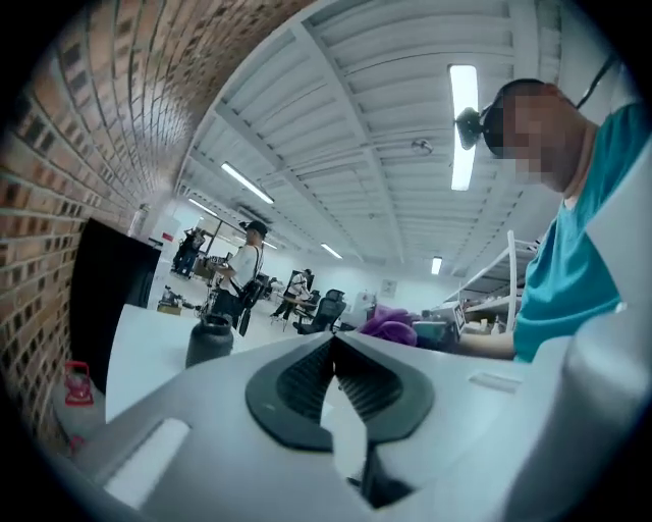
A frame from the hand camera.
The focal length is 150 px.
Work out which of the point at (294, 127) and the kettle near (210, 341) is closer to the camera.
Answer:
The kettle near (210, 341)
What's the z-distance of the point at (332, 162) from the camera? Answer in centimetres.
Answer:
Approximately 209.5 cm
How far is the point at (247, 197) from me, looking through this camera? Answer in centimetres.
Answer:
Approximately 367.7 cm
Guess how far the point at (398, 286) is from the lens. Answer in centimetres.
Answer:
Approximately 429.6 cm
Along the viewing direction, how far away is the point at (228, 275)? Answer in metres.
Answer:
Approximately 1.201 m
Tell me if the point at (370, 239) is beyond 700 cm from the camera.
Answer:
No
